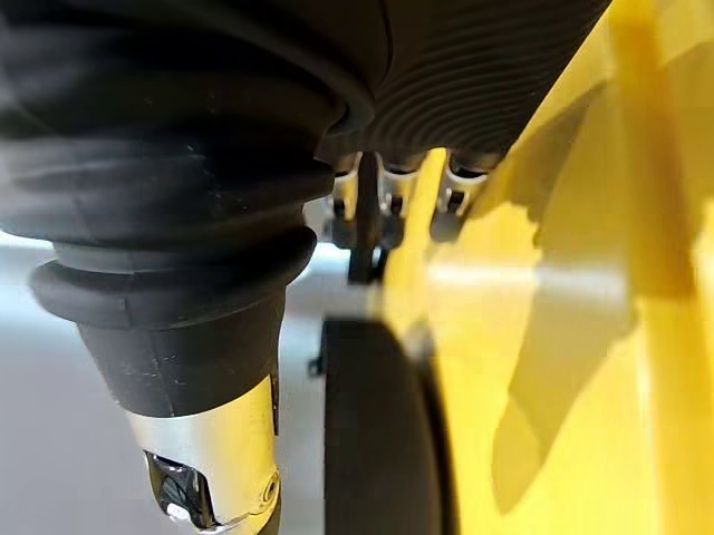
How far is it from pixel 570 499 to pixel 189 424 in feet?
0.35

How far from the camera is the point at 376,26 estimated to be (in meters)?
0.06

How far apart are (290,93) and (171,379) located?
5.8 cm

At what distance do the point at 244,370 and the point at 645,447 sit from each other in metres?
0.09

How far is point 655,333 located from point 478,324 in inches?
2.97

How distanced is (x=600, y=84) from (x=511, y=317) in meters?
0.08

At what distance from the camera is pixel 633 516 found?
0.08 meters

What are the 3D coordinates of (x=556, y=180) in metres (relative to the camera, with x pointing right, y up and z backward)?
(0.067, 0.033, -0.110)

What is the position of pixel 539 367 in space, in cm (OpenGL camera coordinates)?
(6.3, -2.9, -11.2)

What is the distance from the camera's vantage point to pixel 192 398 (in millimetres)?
72

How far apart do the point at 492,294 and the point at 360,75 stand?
10.8cm

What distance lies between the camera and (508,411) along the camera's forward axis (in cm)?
12.8

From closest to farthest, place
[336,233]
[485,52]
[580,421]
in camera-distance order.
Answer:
[485,52] < [580,421] < [336,233]

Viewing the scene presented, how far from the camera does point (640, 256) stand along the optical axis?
0.272 ft

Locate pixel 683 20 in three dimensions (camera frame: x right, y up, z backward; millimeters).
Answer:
(81, 63, -78)

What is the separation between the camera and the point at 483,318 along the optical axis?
5.82 inches

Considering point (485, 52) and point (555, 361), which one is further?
point (555, 361)

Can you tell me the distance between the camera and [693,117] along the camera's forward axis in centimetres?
7.7

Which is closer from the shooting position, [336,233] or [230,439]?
[230,439]

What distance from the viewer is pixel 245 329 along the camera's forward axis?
0.224 ft

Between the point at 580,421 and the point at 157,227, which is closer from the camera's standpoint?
the point at 157,227

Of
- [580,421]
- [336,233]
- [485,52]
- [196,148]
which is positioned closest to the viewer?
[196,148]

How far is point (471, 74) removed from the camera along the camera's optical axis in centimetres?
7.4
